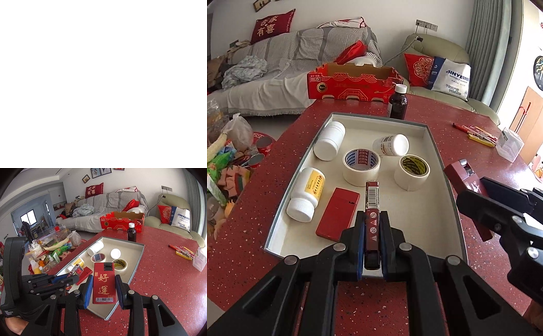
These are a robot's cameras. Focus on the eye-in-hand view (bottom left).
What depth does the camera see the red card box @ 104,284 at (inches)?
Roughly 4.3 in.
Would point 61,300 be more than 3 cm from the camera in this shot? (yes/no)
Yes.
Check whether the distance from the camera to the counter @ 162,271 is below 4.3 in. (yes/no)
No.
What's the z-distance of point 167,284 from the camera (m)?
That's 0.175 m.
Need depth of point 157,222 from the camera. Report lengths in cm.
Estimated at 81.0 cm.
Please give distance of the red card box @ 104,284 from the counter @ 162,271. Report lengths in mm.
About 221 mm.
